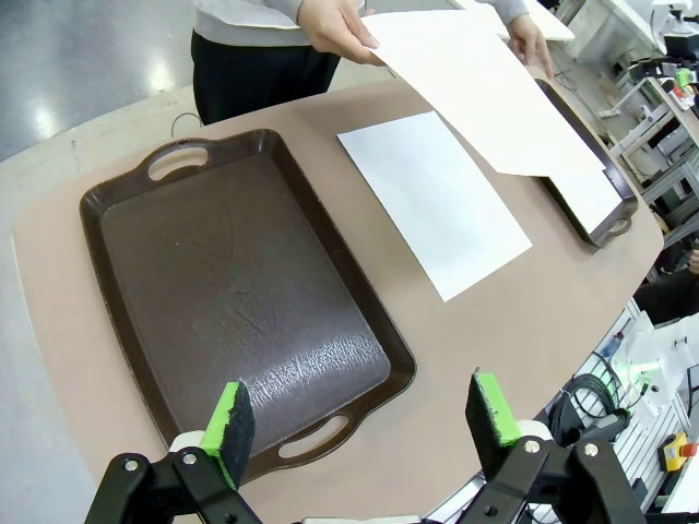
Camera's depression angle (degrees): 62
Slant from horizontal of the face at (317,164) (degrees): 0
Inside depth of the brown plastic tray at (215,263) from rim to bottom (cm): 2
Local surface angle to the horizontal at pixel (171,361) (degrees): 1
